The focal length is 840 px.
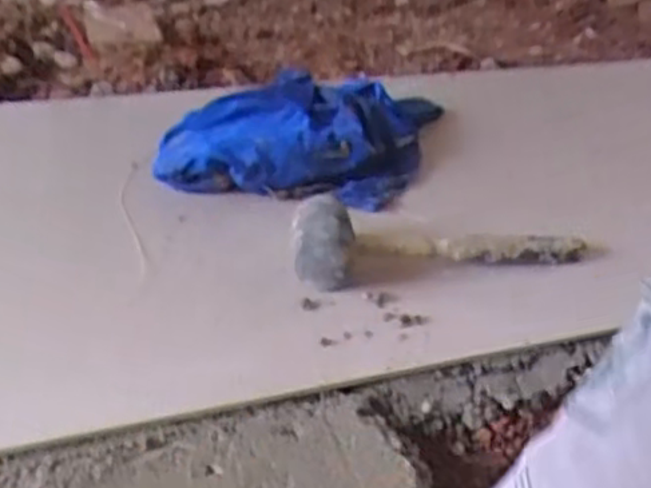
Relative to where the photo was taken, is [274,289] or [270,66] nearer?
[274,289]

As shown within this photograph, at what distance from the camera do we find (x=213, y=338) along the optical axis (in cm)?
73.3

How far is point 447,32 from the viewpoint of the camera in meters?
1.534

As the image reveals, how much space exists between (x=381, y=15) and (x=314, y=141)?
2.501 ft

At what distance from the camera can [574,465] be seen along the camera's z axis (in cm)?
24.0

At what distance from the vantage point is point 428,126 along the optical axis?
41.94 inches

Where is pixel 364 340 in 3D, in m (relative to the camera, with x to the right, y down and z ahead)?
(0.033, 0.083, 0.722)

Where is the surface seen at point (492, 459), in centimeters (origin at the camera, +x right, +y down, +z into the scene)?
(13.3, 17.2, 67.0)

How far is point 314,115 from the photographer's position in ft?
3.133

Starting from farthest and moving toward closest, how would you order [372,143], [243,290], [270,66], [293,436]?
[270,66] > [372,143] > [243,290] > [293,436]

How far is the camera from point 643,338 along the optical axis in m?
0.238

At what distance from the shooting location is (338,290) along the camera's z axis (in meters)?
0.769

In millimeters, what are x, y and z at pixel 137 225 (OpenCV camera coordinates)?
(-195, -19, 867)

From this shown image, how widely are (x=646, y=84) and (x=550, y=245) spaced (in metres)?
0.562

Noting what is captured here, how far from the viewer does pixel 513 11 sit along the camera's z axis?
159.3 centimetres

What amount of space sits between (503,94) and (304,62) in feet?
1.040

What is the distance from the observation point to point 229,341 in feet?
2.389

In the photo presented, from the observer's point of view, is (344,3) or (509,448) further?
(344,3)

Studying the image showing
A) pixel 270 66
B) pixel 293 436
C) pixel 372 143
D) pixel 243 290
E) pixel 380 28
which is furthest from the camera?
pixel 380 28

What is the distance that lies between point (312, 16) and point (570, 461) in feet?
4.557

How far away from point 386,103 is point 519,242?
29.4cm

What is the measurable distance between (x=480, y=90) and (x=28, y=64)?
0.683m
